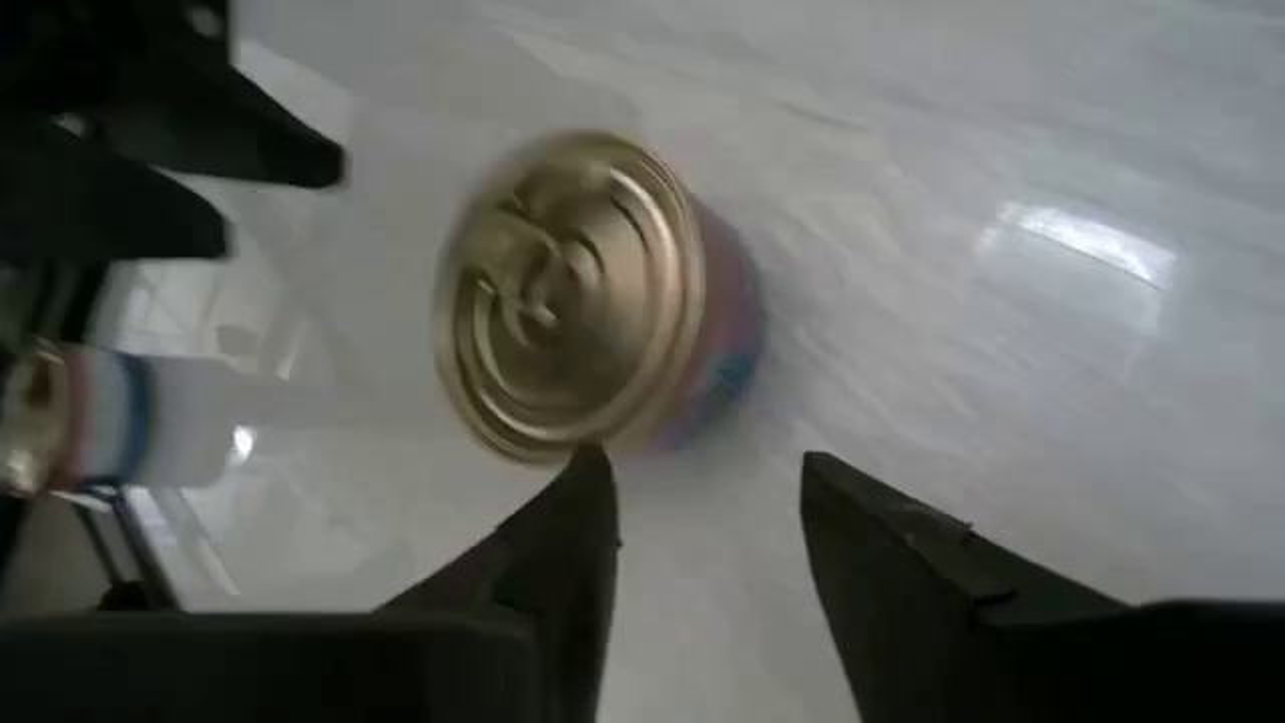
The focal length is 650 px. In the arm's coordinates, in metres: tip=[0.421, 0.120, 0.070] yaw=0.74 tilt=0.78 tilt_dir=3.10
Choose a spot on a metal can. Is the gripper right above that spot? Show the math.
Metal can: pixel (599, 318)
Where the gripper would land: (854, 470)
Offset right in the image ≈ -0.049 m
Offset up in the image ≈ 0.038 m
Image right, in the arm's axes = (cos(yaw), sin(yaw)) = (cos(0.74), sin(0.74)) = (0.738, 0.674)
Image up, in the arm's axes = (-sin(yaw), cos(yaw)) = (-0.674, 0.738)
Move = offset right × image right + offset up × image up = -0.049 × (0.738, 0.674) + 0.038 × (-0.674, 0.738) = (-0.062, -0.005) m
Goal = tip + move = (0.421, 0.120) + (-0.062, -0.005) = (0.359, 0.115) m
Distance to move = √((-0.062)² + (-0.005)²) = 0.062 m
Lined up (within 0.02 m)? 0.062 ≥ 0.02, so no
